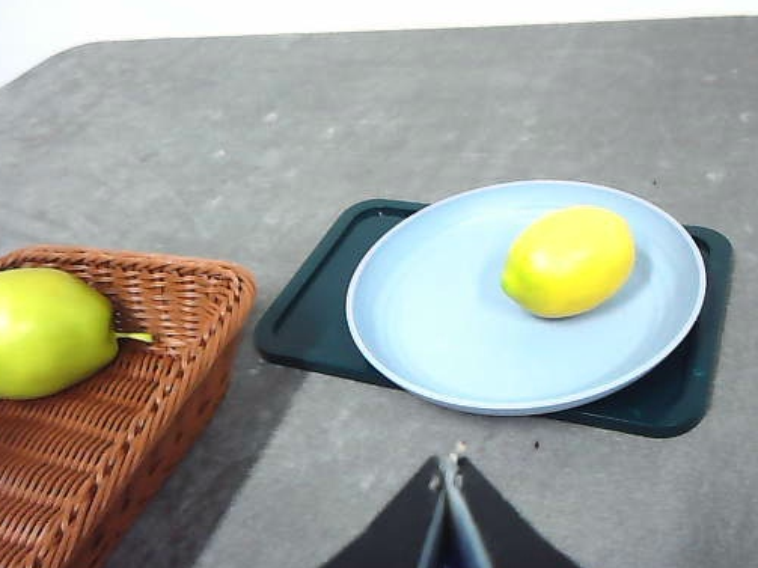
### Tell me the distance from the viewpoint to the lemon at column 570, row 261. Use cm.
~34.8 cm.

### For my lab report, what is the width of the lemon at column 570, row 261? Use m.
~0.069 m.

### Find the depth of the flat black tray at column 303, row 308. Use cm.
~43.7 cm.

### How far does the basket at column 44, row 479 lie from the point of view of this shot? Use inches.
~14.1 in.

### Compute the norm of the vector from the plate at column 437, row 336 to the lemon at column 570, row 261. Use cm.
~8.9 cm.

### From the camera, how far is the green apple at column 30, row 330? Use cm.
~35.8 cm.

